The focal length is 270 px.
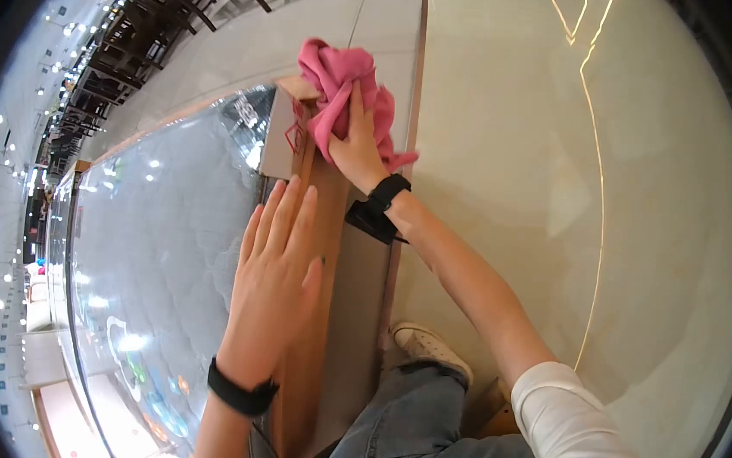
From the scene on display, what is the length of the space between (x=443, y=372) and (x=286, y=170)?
0.46 m

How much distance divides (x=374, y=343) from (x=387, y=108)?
22.17 inches

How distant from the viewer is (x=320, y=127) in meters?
0.30

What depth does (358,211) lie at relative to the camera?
1.093 ft

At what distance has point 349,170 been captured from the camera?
1.005ft

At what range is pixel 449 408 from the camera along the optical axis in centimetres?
30.8

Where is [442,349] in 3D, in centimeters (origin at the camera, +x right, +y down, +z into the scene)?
(17.8, 27.5, 55.1)

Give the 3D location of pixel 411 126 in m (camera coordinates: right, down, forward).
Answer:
(0.127, -0.294, 0.710)

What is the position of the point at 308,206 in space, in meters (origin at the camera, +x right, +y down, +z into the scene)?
(-0.050, -0.020, 0.227)

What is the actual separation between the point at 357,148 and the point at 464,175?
0.42m

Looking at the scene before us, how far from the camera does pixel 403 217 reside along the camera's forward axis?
0.980ft

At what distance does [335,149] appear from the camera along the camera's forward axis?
0.999ft

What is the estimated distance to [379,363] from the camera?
0.65m

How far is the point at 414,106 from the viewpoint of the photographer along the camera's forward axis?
71.9cm

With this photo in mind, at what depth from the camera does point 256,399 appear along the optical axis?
166 mm
